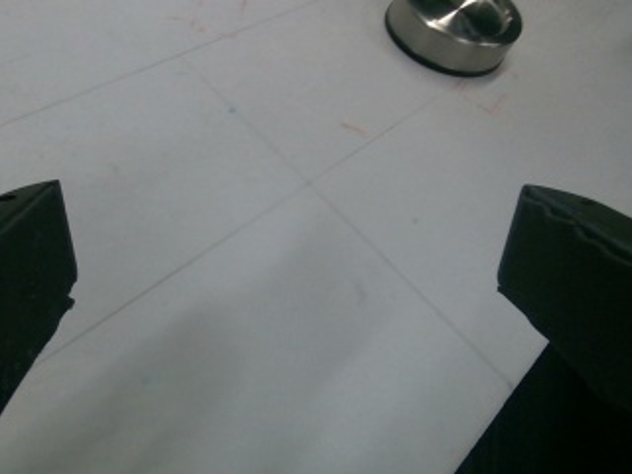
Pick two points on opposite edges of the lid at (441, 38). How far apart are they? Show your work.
Actual span: about 6.6 cm
Edges: (392, 38), (516, 38)
Apparent span = 516 - 392 = 124 px
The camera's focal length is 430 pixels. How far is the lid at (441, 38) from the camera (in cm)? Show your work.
Distance = focal length * actual span / apparent span = 430 * 6.6 / 124 = 22.9 cm
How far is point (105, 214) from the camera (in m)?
0.159
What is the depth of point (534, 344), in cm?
16.4
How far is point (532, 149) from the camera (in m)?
0.218
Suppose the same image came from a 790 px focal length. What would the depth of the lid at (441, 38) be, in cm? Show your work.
Distance = focal length * actual span / apparent span = 790 * 6.6 / 124 = 42.0 cm
